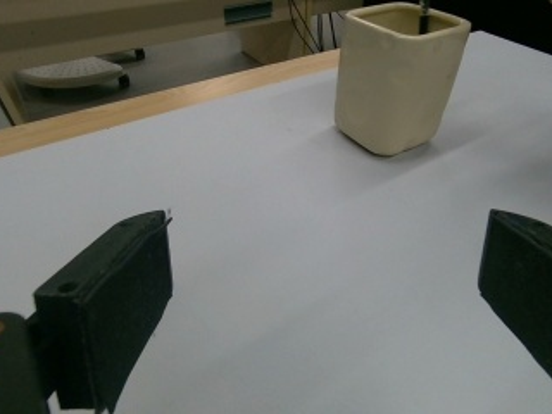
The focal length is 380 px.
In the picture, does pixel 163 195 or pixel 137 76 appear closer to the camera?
pixel 163 195

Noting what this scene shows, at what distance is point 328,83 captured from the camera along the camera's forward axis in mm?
455

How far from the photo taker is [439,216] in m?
0.28

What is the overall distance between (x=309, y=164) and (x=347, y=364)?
0.593 ft

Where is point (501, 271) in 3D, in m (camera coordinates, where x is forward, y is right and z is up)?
(0.086, 0.053, -0.015)

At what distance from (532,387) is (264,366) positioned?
0.14 metres

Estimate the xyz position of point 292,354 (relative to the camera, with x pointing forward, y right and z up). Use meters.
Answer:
(0.202, 0.009, -0.080)

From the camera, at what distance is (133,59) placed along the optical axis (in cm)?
206.6

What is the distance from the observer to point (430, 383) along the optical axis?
0.19 meters

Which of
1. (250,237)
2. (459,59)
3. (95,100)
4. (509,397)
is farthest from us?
(95,100)

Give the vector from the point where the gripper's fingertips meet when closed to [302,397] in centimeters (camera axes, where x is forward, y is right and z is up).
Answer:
(7.2, 0.0, -8.8)

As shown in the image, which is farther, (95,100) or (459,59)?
(95,100)

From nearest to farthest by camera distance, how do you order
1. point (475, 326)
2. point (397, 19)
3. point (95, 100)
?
point (475, 326) < point (397, 19) < point (95, 100)

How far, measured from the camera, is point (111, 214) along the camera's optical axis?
0.932 feet

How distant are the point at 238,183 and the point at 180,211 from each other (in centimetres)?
5.4

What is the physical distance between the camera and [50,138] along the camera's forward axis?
39.7 cm

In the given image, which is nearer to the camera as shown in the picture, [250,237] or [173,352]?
[173,352]

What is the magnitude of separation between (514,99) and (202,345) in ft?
1.44

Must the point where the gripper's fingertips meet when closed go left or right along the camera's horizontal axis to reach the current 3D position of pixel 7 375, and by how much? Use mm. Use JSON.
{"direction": "left", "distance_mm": 50}

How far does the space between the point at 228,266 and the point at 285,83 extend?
285 millimetres

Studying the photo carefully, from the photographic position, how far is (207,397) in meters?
0.19

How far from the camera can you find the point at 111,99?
172.6 cm

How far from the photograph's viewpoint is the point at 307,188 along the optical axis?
1.003 feet

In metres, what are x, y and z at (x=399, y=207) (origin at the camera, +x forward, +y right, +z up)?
(0.289, 0.096, -0.001)

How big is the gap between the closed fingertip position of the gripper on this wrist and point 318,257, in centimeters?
14.3

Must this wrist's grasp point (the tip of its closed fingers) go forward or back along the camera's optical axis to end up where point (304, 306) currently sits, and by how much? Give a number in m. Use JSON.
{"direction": "forward", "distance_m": 0.111}

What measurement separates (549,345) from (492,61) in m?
0.56
